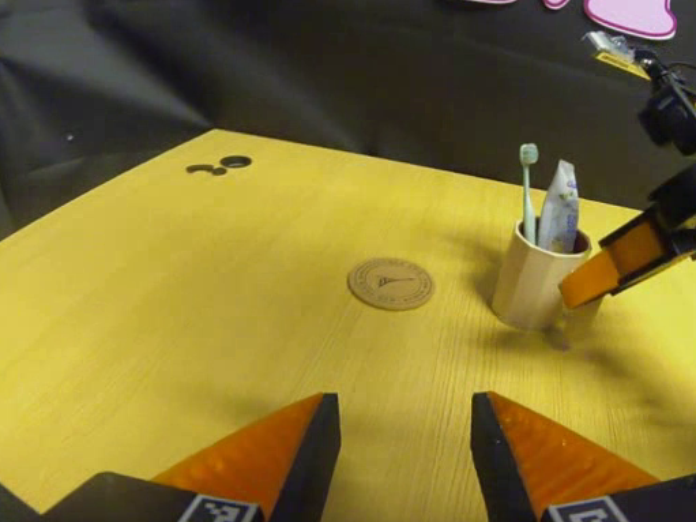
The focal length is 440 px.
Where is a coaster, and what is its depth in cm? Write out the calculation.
Position in the image: (391, 284)
Edges: (348, 284), (432, 284)
Apparent span = 432 - 348 = 84 px
Real span ~ 8.9 cm
Distance = focal length * real span / apparent span = 440 * 8.9 / 84 = 46.6 cm
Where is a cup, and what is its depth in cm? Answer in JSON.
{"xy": [537, 278], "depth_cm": 37.4}
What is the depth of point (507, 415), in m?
0.13
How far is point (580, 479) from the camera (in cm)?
9.1
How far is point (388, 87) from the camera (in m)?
0.68
